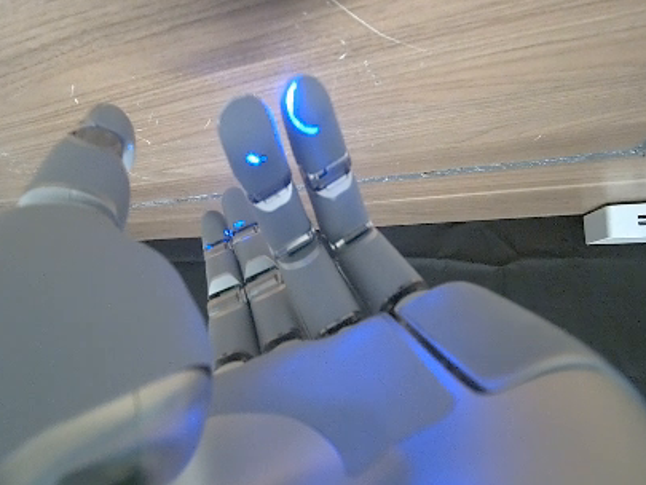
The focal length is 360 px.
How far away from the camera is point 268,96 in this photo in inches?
10.02

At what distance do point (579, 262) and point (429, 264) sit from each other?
0.218 m

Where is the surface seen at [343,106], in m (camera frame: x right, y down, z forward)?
(0.013, -0.092, 0.273)

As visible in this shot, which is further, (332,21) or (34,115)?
(34,115)

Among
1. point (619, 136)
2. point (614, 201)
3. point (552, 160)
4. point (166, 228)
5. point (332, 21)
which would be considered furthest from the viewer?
point (166, 228)

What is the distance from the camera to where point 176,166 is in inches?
14.72

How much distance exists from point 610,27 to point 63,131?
381mm

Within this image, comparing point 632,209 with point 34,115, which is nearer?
point 34,115

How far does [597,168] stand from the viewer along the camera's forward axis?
42.4 cm

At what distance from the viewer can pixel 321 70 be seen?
232 mm

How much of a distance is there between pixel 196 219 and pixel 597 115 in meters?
0.527

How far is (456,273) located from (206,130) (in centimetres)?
50.0

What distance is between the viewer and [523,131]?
0.328 meters

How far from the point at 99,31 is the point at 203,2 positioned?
0.209 ft

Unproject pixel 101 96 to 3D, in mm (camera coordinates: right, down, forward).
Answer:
(-159, -96, 241)

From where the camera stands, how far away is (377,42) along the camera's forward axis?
0.690ft

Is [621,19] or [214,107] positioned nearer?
[621,19]

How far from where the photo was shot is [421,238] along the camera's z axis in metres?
0.670

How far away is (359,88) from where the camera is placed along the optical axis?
0.252 m

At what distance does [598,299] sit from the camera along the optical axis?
608 millimetres

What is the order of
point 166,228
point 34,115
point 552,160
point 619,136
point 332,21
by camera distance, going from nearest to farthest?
1. point 332,21
2. point 34,115
3. point 619,136
4. point 552,160
5. point 166,228

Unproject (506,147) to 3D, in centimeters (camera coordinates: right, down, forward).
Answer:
(16.5, -7.9, 36.0)

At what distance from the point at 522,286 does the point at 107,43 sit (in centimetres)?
64.6
